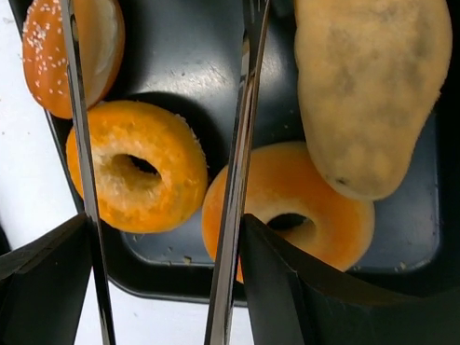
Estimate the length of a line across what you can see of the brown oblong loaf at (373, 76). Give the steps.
True span ~ 5.7 cm
Edges: (298, 76), (446, 76)
Apparent span = 446 - 298 = 148 px
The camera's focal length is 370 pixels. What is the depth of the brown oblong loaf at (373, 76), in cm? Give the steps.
Depth = focal length * true span / apparent span = 370 * 5.7 / 148 = 14.2 cm
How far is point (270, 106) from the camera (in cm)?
20.8
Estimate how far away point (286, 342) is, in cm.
8.1
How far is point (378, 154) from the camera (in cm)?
14.6
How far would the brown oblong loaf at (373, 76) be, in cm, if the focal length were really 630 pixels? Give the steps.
Depth = focal length * true span / apparent span = 630 * 5.7 / 148 = 24.3 cm
